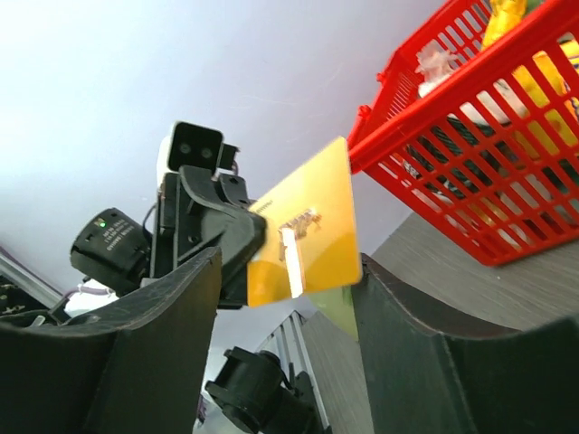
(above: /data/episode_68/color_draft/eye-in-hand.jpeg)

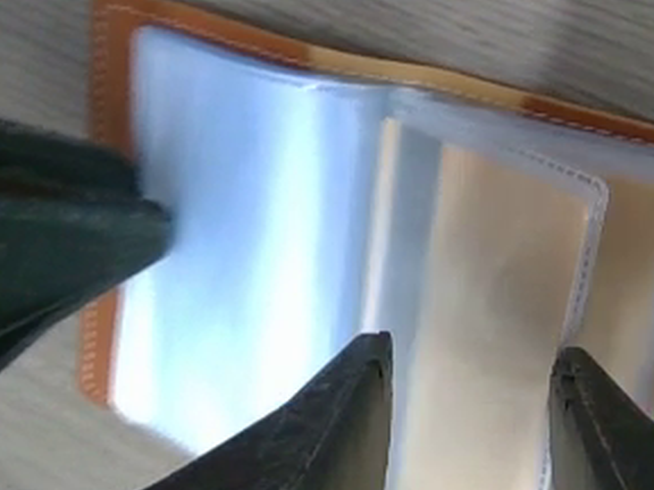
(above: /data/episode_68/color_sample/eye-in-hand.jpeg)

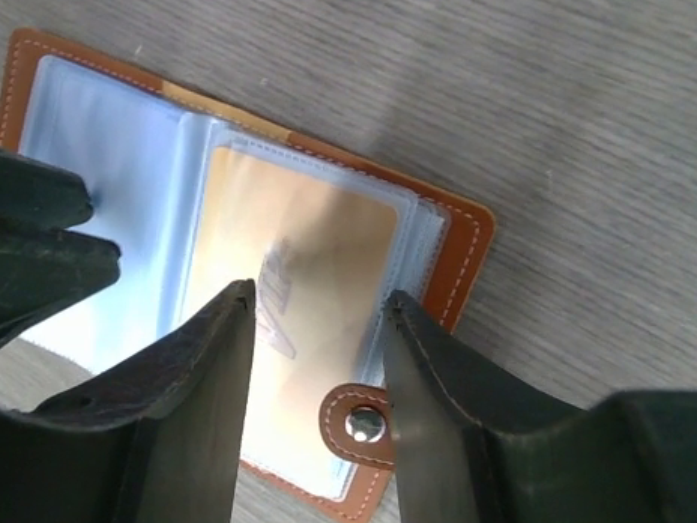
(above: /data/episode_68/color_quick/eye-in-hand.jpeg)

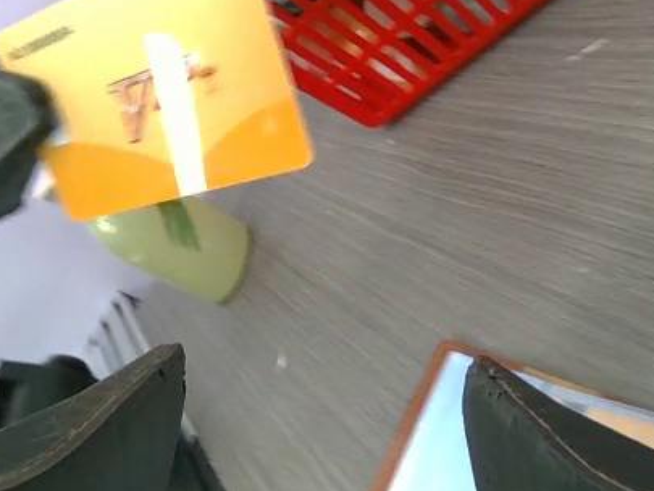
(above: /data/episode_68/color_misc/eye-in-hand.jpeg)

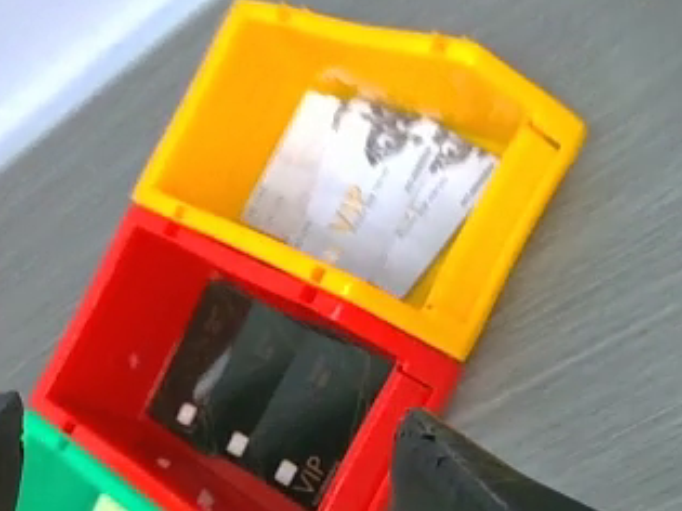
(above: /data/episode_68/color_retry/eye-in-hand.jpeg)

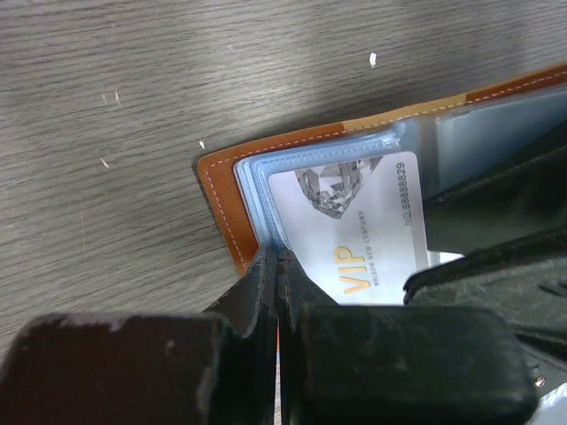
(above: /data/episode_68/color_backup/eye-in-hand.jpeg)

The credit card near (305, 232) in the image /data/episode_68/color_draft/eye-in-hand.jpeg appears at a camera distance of 15 centimetres.
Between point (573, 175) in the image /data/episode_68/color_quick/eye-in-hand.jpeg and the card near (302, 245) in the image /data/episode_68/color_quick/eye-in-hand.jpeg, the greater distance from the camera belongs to the card near (302, 245) in the image /data/episode_68/color_quick/eye-in-hand.jpeg.
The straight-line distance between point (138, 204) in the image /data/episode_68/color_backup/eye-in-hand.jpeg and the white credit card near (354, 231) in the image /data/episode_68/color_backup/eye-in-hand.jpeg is 8 centimetres.
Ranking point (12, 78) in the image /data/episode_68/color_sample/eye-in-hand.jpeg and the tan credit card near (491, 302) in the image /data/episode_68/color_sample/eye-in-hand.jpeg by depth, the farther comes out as point (12, 78) in the image /data/episode_68/color_sample/eye-in-hand.jpeg.
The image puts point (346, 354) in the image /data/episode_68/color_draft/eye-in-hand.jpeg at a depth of 54 centimetres.
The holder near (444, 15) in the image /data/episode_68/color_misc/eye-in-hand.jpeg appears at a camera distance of 43 centimetres.
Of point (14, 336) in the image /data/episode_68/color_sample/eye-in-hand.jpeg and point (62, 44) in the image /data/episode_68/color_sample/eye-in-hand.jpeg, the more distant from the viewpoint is point (62, 44) in the image /data/episode_68/color_sample/eye-in-hand.jpeg.
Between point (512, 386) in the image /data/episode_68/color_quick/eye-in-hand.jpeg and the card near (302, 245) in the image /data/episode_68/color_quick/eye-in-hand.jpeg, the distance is 8 centimetres.
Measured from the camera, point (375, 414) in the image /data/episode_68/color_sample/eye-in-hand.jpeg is 13 centimetres away.
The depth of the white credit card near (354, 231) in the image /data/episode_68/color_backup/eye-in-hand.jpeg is 14 centimetres.
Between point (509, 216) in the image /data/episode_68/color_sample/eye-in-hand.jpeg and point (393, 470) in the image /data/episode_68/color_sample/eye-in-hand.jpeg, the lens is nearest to point (509, 216) in the image /data/episode_68/color_sample/eye-in-hand.jpeg.
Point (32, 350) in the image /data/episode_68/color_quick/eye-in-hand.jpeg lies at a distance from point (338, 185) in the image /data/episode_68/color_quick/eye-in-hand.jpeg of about 14 centimetres.
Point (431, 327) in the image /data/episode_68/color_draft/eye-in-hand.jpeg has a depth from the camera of 7 centimetres.
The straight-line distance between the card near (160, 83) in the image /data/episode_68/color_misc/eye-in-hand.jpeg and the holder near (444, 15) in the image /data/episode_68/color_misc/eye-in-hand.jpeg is 31 centimetres.
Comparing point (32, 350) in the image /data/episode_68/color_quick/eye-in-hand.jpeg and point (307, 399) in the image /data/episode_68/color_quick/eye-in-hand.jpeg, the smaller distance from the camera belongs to point (307, 399) in the image /data/episode_68/color_quick/eye-in-hand.jpeg.
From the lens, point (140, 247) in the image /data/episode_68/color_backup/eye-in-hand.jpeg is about 13 centimetres away.
